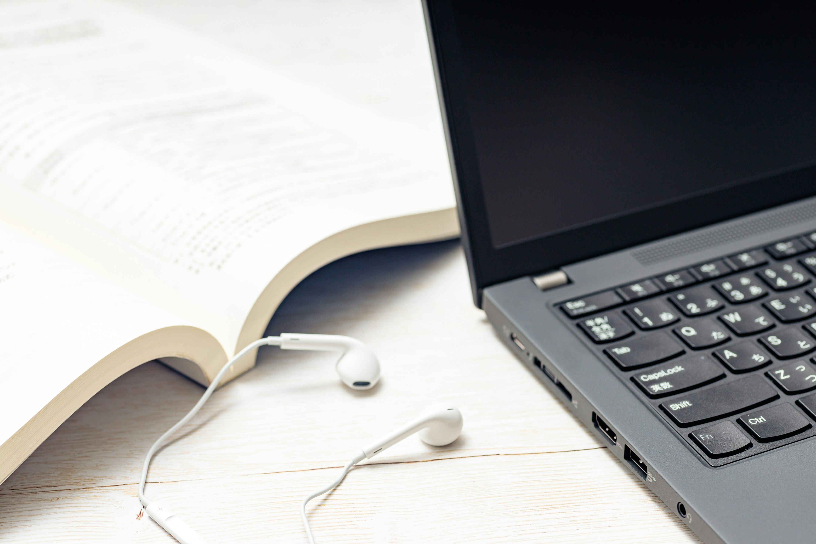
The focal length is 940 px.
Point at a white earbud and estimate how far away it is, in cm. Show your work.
Position in the image: (428, 428)
Endpoints: (362, 450), (461, 417)
Apparent size = sqrt((461 - 362)^2 + (450 - 417)^2) = 104 px
Physical size ≈ 3.4 cm
Distance from the camera = focal length * physical size / apparent size = 940 * 3.4 / 104 = 30.7 cm
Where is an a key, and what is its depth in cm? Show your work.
Position in the image: (720, 400)
Endpoints: (666, 412), (774, 388)
Apparent size = sqrt((774 - 666)^2 + (412 - 388)^2) = 111 px
Physical size ≈ 3.5 cm
Distance from the camera = focal length * physical size / apparent size = 940 * 3.5 / 111 = 29.6 cm
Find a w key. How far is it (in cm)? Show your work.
Position in the image: (747, 320)
Endpoints: (720, 318), (775, 323)
Apparent size = sqrt((775 - 720)^2 + (323 - 318)^2) = 55 px
Physical size ≈ 1.9 cm
Distance from the camera = focal length * physical size / apparent size = 940 * 1.9 / 55 = 32.5 cm
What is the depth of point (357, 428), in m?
0.326
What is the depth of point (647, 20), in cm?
34.6
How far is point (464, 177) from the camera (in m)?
0.333
